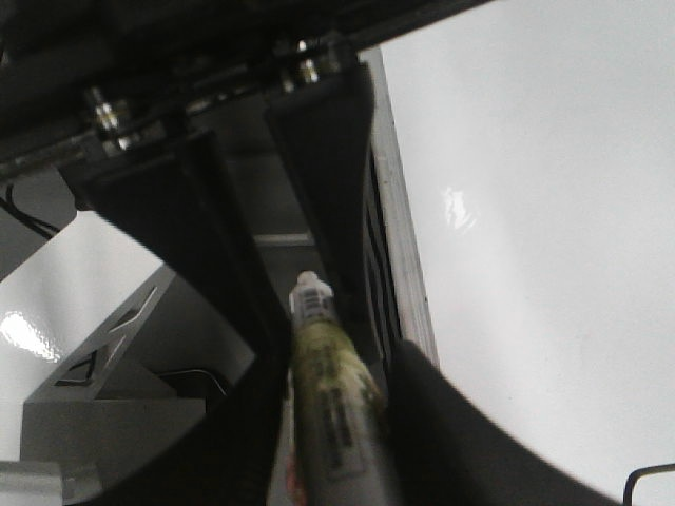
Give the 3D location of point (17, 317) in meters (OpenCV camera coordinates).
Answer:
(-0.275, 0.064, 0.442)

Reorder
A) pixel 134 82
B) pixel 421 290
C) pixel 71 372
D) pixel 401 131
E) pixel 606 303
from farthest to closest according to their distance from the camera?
pixel 71 372 → pixel 401 131 → pixel 421 290 → pixel 606 303 → pixel 134 82

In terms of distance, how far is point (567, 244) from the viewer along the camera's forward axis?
289mm

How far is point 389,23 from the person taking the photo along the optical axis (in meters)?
0.105

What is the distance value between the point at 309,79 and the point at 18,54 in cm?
5.0

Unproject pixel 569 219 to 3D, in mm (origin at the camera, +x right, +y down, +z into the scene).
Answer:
(128, -12, 292)

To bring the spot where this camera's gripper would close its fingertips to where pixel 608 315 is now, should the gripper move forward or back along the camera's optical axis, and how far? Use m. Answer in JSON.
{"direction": "forward", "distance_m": 0.152}

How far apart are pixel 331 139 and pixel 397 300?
24.5 centimetres

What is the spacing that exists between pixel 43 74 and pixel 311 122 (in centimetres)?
4.5

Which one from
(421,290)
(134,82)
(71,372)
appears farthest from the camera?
(71,372)

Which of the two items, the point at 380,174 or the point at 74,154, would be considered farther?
the point at 380,174

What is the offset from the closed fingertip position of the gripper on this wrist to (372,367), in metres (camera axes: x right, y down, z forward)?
(0.008, 0.002, 0.022)

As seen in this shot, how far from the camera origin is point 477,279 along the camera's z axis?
309mm

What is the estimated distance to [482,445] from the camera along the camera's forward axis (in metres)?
0.073

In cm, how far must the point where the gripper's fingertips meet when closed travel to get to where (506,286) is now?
20.6

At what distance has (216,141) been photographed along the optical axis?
9.5 centimetres

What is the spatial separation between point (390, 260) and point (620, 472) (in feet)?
0.552

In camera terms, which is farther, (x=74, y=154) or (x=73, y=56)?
(x=74, y=154)

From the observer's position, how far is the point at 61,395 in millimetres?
507

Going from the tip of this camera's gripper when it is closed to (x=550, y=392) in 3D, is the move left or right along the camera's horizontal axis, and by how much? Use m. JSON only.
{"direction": "right", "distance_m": 0.109}

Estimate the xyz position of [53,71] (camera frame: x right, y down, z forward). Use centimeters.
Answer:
(-4.8, -2.8, 8.6)

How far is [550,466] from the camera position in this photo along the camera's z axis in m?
0.068

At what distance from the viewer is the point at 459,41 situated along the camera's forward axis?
0.368 meters

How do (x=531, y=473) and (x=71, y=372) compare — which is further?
(x=71, y=372)

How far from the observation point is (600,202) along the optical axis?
28.6 cm

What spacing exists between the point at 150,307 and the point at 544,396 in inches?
14.27

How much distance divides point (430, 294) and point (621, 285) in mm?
104
